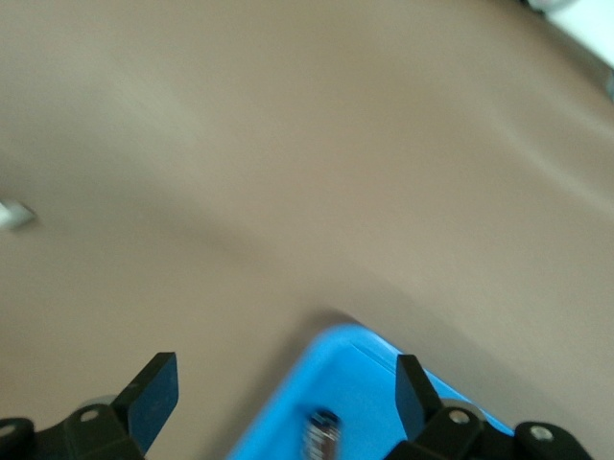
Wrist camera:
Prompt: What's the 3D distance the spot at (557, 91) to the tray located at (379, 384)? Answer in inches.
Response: About 12.4 inches

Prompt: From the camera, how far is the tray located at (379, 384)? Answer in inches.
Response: About 13.2 inches

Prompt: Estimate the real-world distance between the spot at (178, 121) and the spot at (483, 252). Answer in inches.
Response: About 11.6 inches

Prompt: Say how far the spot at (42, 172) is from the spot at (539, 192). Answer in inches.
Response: About 17.4 inches

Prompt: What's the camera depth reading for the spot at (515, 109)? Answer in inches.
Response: About 13.2 inches

